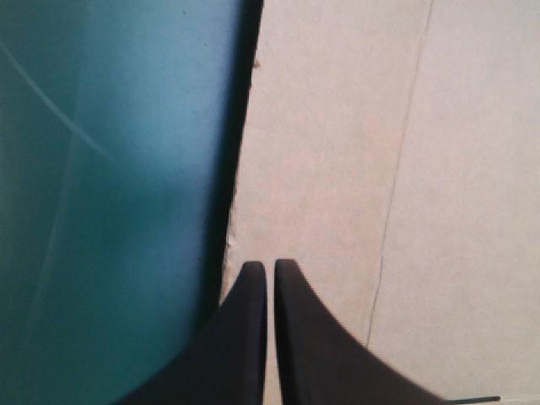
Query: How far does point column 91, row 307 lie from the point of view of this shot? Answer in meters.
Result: 0.193 m.
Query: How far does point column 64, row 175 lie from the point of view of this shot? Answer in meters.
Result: 0.183 m.
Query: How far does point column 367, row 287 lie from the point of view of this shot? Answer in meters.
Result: 0.245 m.
